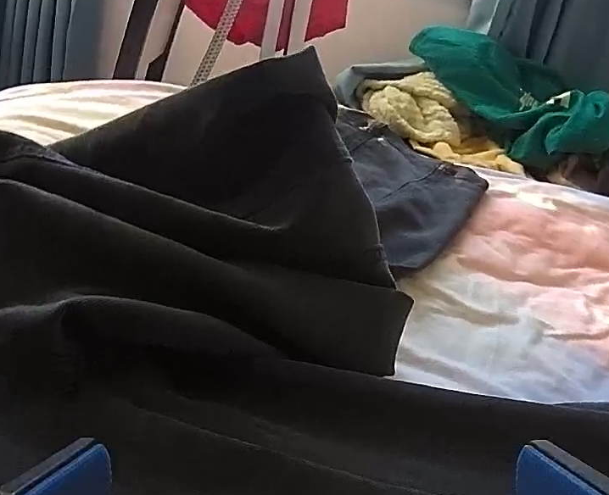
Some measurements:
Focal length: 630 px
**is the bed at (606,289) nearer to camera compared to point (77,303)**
no

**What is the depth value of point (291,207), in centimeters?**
35.5 cm

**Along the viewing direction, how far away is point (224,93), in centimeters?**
35.5 cm

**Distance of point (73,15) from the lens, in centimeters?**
165.1 cm

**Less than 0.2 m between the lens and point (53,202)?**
no

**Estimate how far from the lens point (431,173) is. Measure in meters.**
0.674 m

